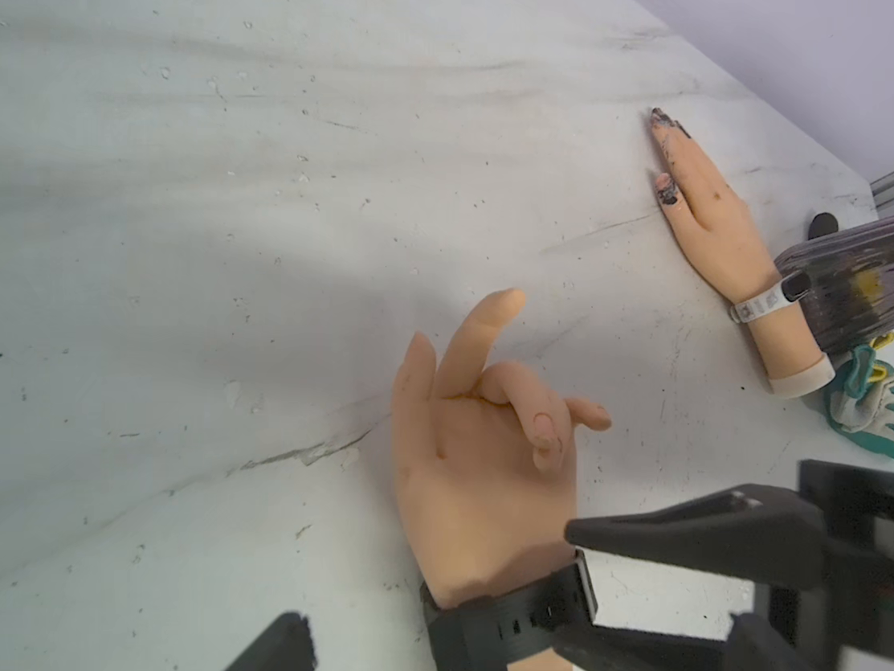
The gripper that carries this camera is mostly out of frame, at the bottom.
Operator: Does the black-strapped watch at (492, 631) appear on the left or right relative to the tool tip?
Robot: left
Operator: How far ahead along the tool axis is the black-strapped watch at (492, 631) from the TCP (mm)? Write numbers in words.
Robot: sixty-seven millimetres
